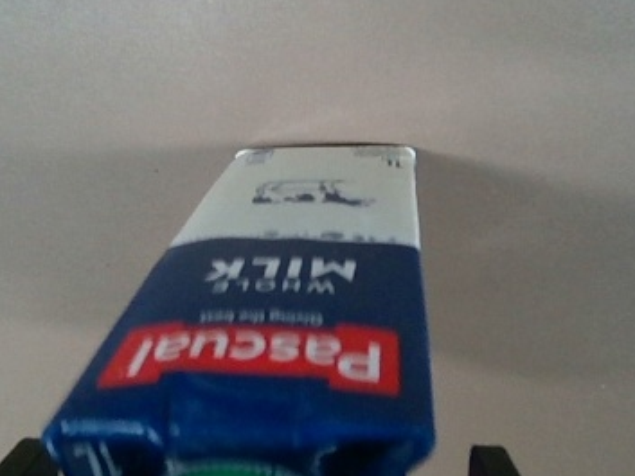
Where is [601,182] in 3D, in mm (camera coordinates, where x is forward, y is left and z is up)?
(285, -116, 23)

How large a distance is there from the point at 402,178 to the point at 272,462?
0.15 meters

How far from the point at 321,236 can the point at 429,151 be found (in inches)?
4.58

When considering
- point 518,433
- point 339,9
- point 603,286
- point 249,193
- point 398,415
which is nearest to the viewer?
point 398,415

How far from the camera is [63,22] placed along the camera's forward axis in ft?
0.93

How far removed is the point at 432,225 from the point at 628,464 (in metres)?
0.15

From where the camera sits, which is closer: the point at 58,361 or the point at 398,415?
the point at 398,415

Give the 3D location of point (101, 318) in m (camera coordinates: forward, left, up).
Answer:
(0.331, 0.103, -0.038)

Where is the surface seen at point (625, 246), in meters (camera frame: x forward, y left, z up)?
(0.294, -0.129, -0.004)

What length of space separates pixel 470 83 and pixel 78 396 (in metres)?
0.20

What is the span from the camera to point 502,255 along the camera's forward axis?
30.1 centimetres

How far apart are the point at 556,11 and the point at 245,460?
219 mm

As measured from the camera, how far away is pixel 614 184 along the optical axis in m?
0.28

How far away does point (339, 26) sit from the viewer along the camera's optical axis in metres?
0.27

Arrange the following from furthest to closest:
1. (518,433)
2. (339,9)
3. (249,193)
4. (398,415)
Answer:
(518,433), (339,9), (249,193), (398,415)

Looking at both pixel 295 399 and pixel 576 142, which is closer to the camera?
pixel 295 399

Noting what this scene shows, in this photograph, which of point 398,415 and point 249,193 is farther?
point 249,193

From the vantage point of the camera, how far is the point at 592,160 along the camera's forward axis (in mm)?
282

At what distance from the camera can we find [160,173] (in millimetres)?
302

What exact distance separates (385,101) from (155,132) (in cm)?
9.8

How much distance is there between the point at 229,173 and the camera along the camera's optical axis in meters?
0.26

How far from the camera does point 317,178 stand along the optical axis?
0.793 feet

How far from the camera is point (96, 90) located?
0.29 metres
